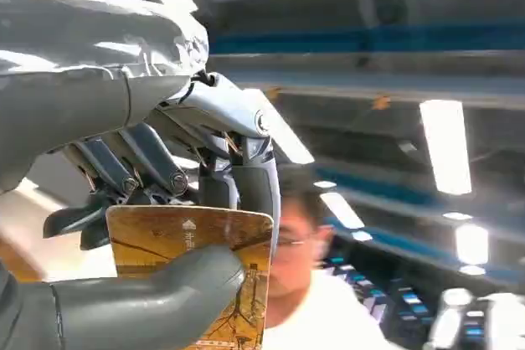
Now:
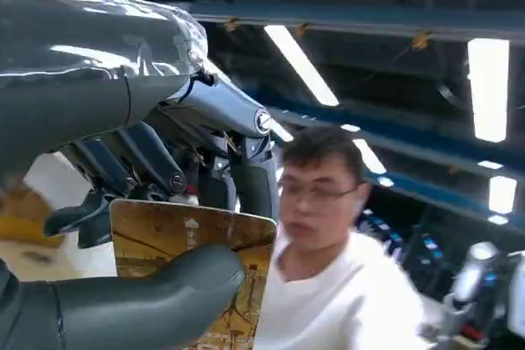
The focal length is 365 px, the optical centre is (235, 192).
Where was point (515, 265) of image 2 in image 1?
[486, 309]
